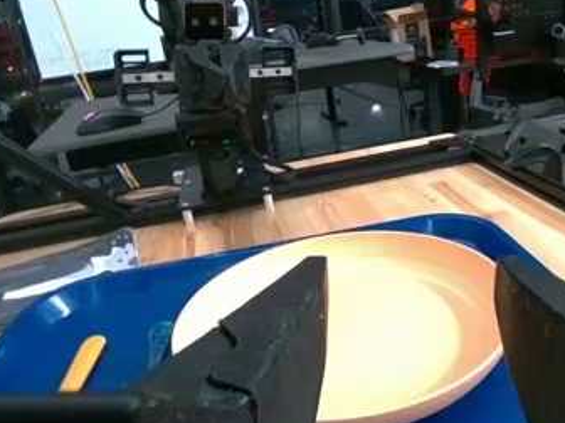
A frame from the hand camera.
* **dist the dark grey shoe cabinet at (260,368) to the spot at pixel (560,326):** Not in this picture
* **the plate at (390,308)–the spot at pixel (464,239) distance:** 13.8 cm
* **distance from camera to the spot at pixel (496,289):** 10.4 cm
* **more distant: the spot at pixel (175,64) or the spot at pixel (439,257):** The spot at pixel (175,64)
